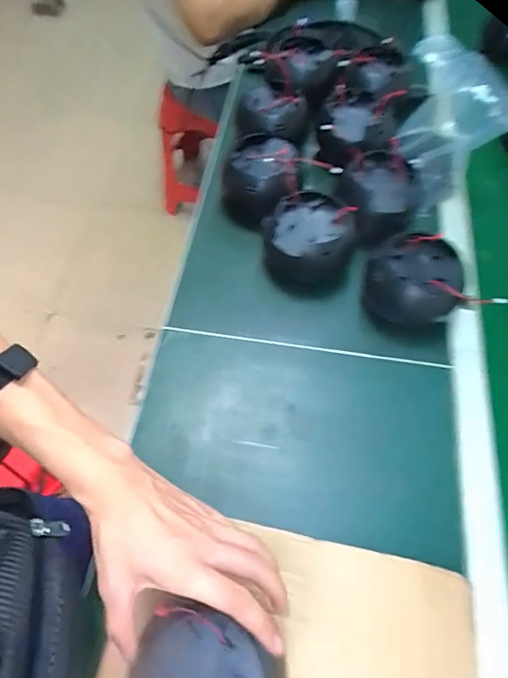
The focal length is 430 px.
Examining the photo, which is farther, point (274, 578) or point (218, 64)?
point (218, 64)

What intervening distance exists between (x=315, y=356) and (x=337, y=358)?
3.0cm

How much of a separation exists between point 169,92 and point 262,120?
742 mm

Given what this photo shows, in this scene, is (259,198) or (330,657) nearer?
(330,657)

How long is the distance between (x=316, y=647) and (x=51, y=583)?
0.260m

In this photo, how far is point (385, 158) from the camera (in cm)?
63.5

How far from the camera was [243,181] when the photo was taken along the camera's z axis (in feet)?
2.090

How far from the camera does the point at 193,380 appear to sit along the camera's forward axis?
0.587 meters

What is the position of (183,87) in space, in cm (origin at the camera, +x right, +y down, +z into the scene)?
(-19.7, -70.7, 119.8)

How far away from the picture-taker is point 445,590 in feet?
1.412

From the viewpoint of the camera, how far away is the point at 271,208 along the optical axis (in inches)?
24.79

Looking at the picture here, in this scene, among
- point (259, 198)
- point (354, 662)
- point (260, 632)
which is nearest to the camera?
point (260, 632)

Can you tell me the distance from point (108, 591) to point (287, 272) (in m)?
0.426

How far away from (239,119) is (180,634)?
743 millimetres

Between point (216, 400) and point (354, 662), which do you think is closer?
point (354, 662)

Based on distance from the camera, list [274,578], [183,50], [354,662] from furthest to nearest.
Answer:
[183,50] > [354,662] > [274,578]

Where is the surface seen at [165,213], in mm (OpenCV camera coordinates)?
(-365, -520, 1779)

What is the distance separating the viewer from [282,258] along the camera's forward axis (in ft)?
1.949

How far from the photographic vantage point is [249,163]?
2.080ft

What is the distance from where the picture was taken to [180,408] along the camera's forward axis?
55.7 centimetres

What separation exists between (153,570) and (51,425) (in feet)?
0.408

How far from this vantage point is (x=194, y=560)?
311 mm

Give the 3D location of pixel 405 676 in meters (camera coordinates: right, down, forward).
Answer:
(0.141, 0.312, 0.409)
